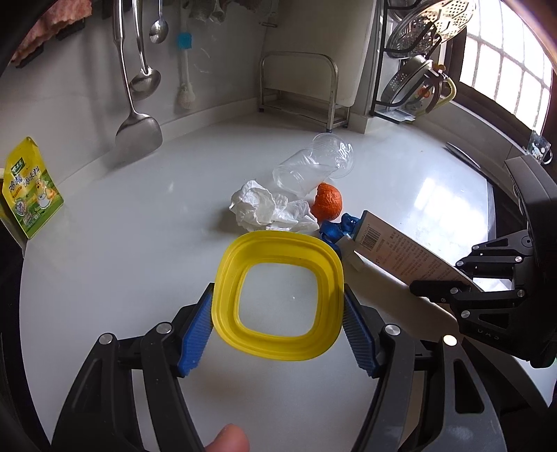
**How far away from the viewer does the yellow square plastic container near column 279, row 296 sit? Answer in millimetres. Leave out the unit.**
176

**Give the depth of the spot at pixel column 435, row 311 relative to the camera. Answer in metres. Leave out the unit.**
0.158

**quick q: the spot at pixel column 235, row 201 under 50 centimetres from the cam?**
yes

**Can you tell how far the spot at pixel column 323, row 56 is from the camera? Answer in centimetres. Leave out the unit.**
29.7

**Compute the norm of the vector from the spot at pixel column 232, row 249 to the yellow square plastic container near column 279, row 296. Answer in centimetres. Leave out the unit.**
7.4

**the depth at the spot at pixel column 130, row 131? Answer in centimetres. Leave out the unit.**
27.7

